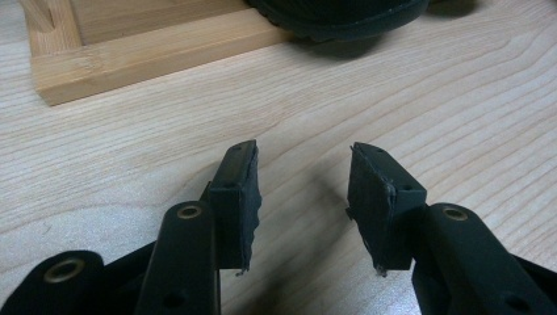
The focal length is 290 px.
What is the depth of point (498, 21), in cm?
18.6
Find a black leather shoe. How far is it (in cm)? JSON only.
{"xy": [344, 20], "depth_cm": 12.3}
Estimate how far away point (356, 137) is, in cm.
12.9
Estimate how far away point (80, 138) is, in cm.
11.6
